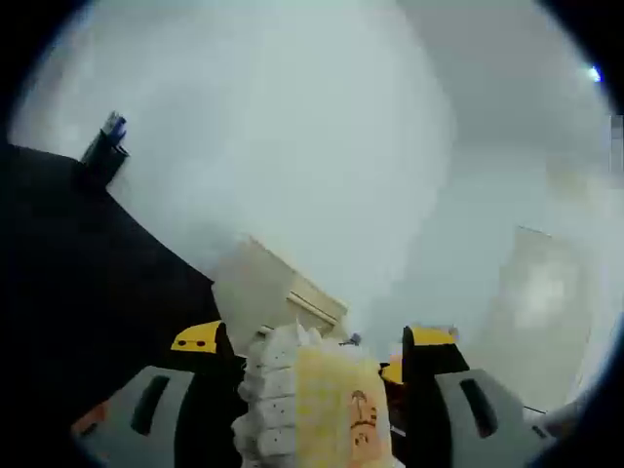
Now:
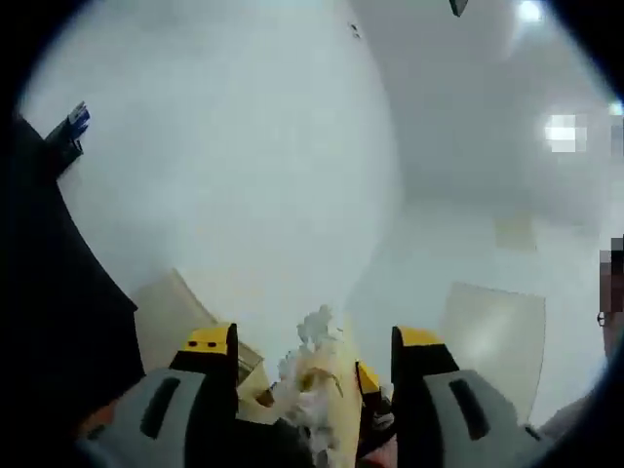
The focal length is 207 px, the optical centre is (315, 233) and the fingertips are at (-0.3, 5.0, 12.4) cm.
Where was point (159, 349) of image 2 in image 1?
[243, 313]
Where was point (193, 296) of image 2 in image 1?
[273, 256]
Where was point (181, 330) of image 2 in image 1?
[267, 289]
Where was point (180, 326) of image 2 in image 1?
[266, 286]
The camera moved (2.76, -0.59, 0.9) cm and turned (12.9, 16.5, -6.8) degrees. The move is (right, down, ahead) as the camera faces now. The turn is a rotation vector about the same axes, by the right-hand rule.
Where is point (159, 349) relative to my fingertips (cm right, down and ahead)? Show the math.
Same point in image 1: (243, 313)
Lens distortion: too large to triangulate
Depth ≈ 18.6 cm
Right of the camera ≈ -21.3 cm
Down from the camera ≈ 15.8 cm
Offset = (right, down, depth) − fingertips = (-21.3, 15.8, 18.6) − (-0.3, 5.0, 12.4) = (-21.0, 10.8, 6.2) cm
Would the fingertips close on that exact spot? no
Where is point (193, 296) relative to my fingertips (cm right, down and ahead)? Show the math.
Same point in image 1: (273, 256)
Lens distortion: too large to triangulate
Depth ≈ 26.1 cm
Right of the camera ≈ -18.4 cm
Down from the camera ≈ 9.5 cm
Offset = (right, down, depth) − fingertips = (-18.4, 9.5, 26.1) − (-0.3, 5.0, 12.4) = (-18.1, 4.5, 13.7) cm
Would the fingertips close on that exact spot? no
